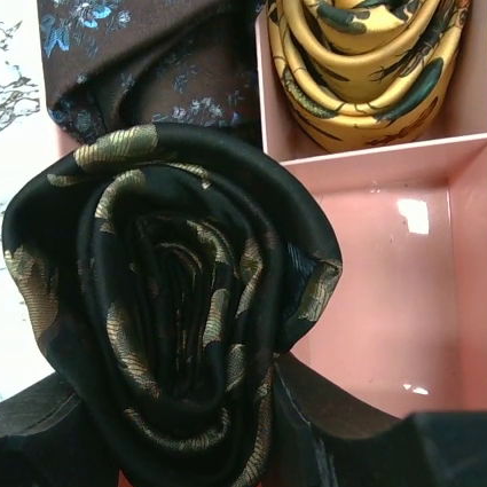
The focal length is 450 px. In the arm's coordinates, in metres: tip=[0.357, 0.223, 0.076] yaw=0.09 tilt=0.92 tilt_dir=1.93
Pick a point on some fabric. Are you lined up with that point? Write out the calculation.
Fabric: at (172, 260)
Going straight down, the gripper lands at: (238, 320)
Error right in the picture ~ 0.008 m (measured in the arm's xy plane; from this camera angle, the point appears left of the landing spot)
Error up in the picture ~ 0.023 m
Picture right, in the arm's axes = (cos(yaw), sin(yaw)) = (cos(0.09), sin(0.09)) = (0.996, 0.090)
Picture up, in the arm's axes = (-sin(yaw), cos(yaw)) = (-0.090, 0.996)
Move = error right * picture right + error up * picture up = 0.008 * (0.996, 0.090) + 0.023 * (-0.090, 0.996) = (0.006, 0.024) m
Goal = tip + move = (0.357, 0.223) + (0.006, 0.024) = (0.363, 0.247) m
Length of the move = sqrt(0.006**2 + 0.024**2) = 0.025 m
Lined up (within 0.02 m)? 0.025 >= 0.02, so no
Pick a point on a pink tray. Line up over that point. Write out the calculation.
Pink tray: at (449, 314)
Going straight down, the gripper lands at: (238, 320)
Error right in the picture ~ 0.087 m
Error up in the picture ~ 0.003 m
Picture right, in the arm's axes = (cos(yaw), sin(yaw)) = (cos(0.09), sin(0.09)) = (0.996, 0.090)
Picture up, in the arm's axes = (-sin(yaw), cos(yaw)) = (-0.090, 0.996)
Move = error right * picture right + error up * picture up = 0.087 * (0.996, 0.090) + 0.003 * (-0.090, 0.996) = (0.086, 0.011) m
Goal = tip + move = (0.357, 0.223) + (0.086, 0.011) = (0.443, 0.234) m
Length of the move = sqrt(0.086**2 + 0.011**2) = 0.087 m
Lined up to begin with (within 0.02 m)? 0.087 >= 0.02, so no
